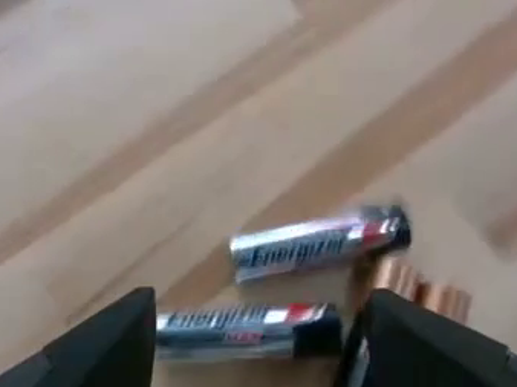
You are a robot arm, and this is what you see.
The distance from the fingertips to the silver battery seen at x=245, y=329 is 2 centimetres.
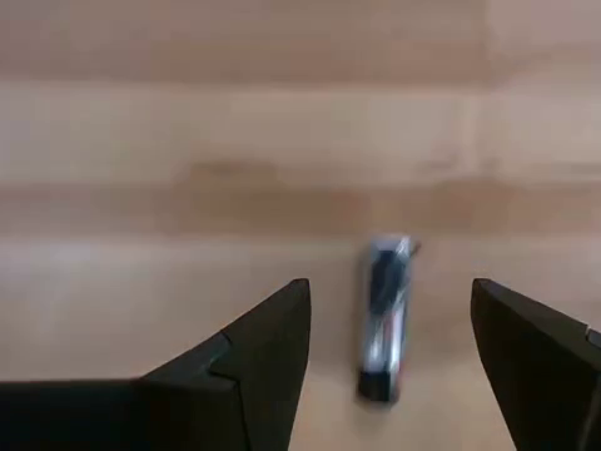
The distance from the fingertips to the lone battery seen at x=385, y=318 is 2 centimetres.
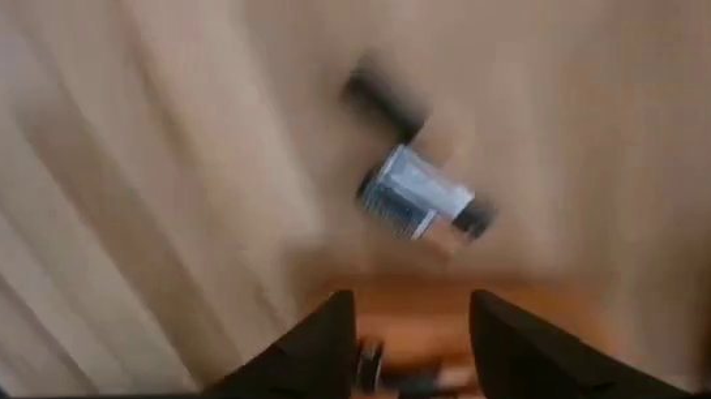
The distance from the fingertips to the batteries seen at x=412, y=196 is 8 centimetres.
